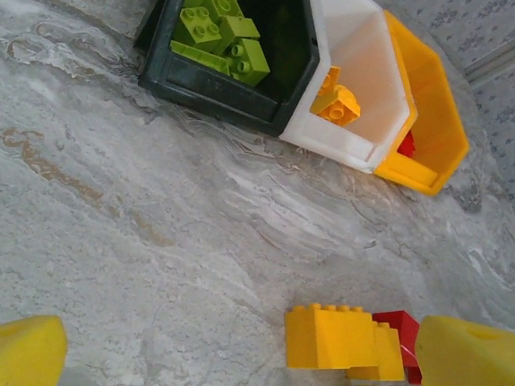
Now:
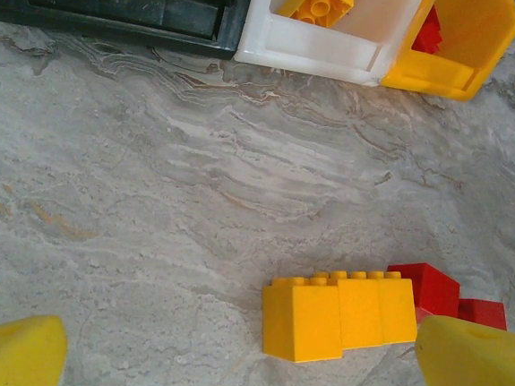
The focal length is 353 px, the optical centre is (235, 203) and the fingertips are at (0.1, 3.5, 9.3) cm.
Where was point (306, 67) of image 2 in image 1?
[326, 151]
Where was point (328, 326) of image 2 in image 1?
[337, 342]
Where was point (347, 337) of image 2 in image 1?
[354, 356]
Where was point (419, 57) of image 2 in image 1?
[401, 158]
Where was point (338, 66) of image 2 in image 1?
[346, 154]
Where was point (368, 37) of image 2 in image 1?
[368, 138]
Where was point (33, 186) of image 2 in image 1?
[135, 200]
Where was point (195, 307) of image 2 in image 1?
[234, 314]
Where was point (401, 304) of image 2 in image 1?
[388, 339]
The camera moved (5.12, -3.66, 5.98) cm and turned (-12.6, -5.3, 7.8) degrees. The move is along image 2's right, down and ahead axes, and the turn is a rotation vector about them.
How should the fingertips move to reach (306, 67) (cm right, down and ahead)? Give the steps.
In image 1: (326, 151)
Lens distortion: small
Without the rotation = (326, 151) rotated by (12.6, 5.3, -7.8) degrees = (355, 49)
Shift in x = 355 - 306 = 49 px
Pixels from centre = 355 - 235 = 120 px
Depth = (focal length * move right - pixels from centre * move ahead) / shift = (353 * 5.12 - 120 * 5.98) / 49 = (1807.36 - 717.6) / 49 = 1089.76 / 49 = 22.2 cm
Right of the camera = (x - centre x) * depth / focal length = (306 - 235) * 22.2 / 353 = 4.5 cm
Down from the camera = (y - centre y) * depth / focal length = (67 - 203) * 22.2 / 353 = -8.6 cm
From the fingertips = (right, down, depth) - fingertips = (4.5, -8.6, 22.2) - (0.1, 3.5, 9.3) = (4.4, -12.1, 12.9) cm
Would the fingertips close on that exact spot? no
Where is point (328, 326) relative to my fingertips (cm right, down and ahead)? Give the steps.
In image 1: (337, 342)
Lens distortion: small
Without the rotation = (337, 342) rotated by (12.6, 5.3, -7.8) degrees = (379, 245)
Shift in y = 245 - 326 = -81 px
Pixels from centre = 245 - 203 = 42 px
Depth = (focal length * move down - pixels from centre * move ahead) / shift = (353 * (-3.66) - 42 * 5.98) / (-81) = (-1291.98 - 251.16) / (-81) = -1543.14 / (-81) = 19.1 cm
Right of the camera = (x - centre x) * depth / focal length = (328 - 235) * 19.1 / 353 = 5.0 cm
Down from the camera = (y - centre y) * depth / focal length = (326 - 203) * 19.1 / 353 = 6.7 cm
From the fingertips = (right, down, depth) - fingertips = (5.0, 6.7, 19.1) - (0.1, 3.5, 9.3) = (4.9, 3.2, 9.8) cm
Would the fingertips close on that exact spot? no
